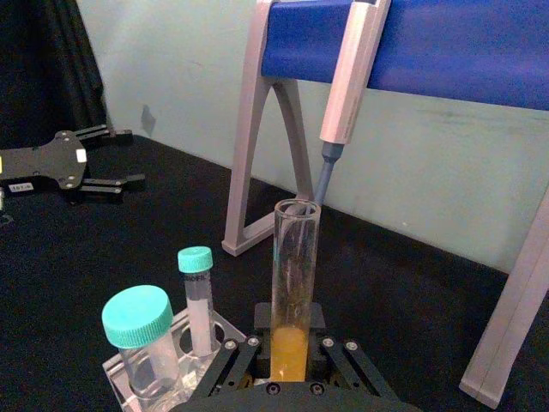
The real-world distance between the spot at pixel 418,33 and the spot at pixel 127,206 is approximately 18 in.
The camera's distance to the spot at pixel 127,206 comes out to 21 in.
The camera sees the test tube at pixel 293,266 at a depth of 5 in.
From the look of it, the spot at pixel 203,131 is 26 in from the camera.
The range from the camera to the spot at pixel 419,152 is 15 in.
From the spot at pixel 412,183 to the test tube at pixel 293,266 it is 13 in.
